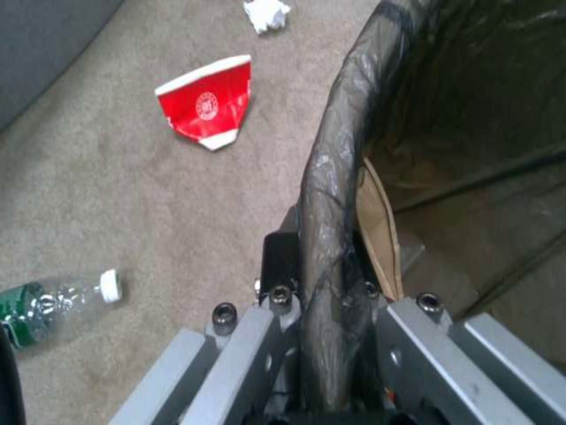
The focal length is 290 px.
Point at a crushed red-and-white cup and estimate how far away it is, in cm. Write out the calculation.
Location: (203, 102)
Edge pixels: (170, 125), (250, 89)
Size in pixels = sqrt((250 - 170)^2 + (125 - 89)^2) = 88 px
Actual size ≈ 14.5 cm
Depth = focal length * actual size / size in pixels = 290 * 14.5 / 88 = 47.8 cm
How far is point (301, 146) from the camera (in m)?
0.52
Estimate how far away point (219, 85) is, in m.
0.48
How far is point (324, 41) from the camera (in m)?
0.64
